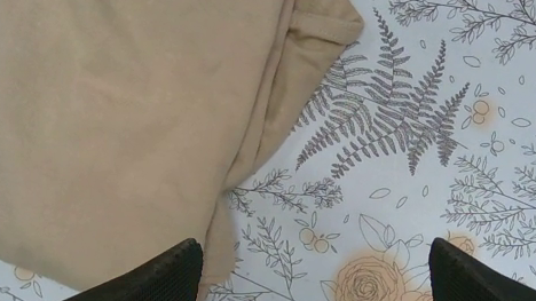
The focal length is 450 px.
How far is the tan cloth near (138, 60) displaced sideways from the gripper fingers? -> Close to 4 inches to the left.
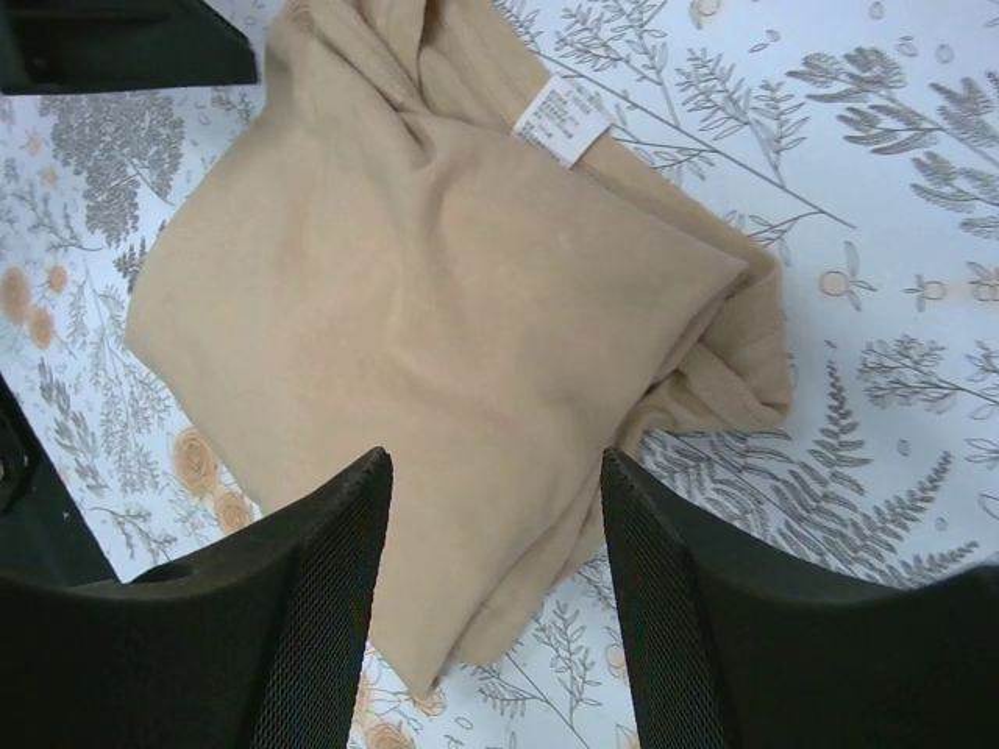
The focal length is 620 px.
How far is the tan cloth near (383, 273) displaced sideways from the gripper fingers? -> Close to 2 inches to the left.
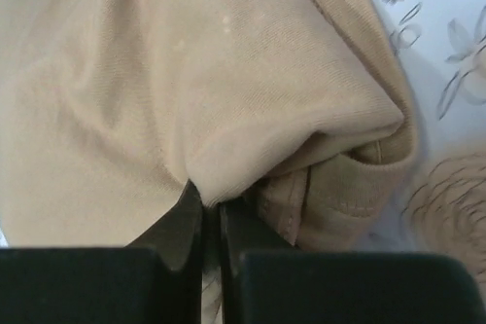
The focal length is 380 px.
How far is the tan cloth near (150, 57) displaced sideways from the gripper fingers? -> Close to 1 inch to the left.
